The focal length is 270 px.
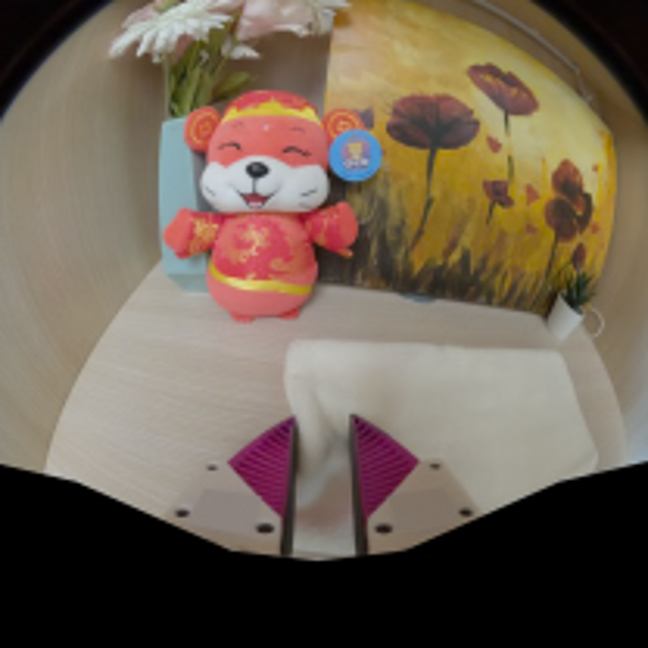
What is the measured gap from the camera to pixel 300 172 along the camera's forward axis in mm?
184

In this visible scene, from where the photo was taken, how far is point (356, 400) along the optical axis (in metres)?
0.20

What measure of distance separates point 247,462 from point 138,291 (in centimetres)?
29.7

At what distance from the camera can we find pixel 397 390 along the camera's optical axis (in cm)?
21.0

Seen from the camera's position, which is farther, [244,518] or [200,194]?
[200,194]

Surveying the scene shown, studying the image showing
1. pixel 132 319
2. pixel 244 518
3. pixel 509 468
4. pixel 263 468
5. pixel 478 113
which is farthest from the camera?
pixel 132 319

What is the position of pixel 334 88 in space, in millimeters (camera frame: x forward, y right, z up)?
(190, 12, 229)

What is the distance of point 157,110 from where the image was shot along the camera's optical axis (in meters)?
0.22

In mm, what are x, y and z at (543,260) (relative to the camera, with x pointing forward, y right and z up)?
(268, 298, 82)

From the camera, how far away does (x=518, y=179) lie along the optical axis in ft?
0.71

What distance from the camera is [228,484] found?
0.09 metres

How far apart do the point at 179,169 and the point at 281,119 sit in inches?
4.14

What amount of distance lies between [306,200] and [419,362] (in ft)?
0.54

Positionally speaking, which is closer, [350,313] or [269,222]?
[269,222]

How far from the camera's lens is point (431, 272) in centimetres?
29.5

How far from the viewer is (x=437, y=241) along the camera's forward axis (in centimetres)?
27.4

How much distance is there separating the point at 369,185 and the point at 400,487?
0.26 metres

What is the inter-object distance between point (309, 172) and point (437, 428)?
0.22 metres

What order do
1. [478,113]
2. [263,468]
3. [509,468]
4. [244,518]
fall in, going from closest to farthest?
[244,518] < [263,468] < [509,468] < [478,113]

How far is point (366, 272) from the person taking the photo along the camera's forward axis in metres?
0.30

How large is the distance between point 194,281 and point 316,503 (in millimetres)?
249

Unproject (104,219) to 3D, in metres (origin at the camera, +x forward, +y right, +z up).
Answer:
(0.209, -0.244, 0.113)

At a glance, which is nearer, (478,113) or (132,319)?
(478,113)
